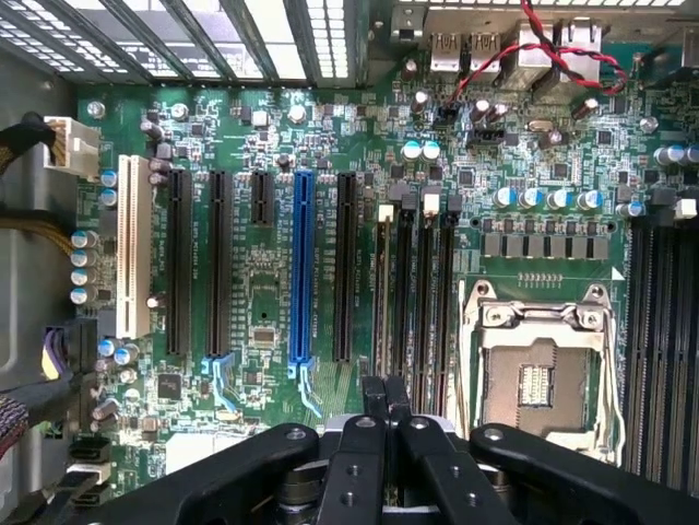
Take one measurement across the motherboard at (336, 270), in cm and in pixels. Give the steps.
True size ≈ 27.1 cm
Opposite edges: (77, 286), (630, 252)
Apparent size = √((630 - 77)² + (286 - 252)²) = 554 px
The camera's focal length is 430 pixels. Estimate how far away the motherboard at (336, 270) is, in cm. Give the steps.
Depth = focal length · true size / apparent size = 430 · 27.1 / 554 = 21.0 cm
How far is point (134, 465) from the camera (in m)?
0.22
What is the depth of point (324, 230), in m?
0.21
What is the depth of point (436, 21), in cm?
18.0
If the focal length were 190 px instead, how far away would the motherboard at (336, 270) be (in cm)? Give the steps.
Depth = focal length · true size / apparent size = 190 · 27.1 / 554 = 9.3 cm
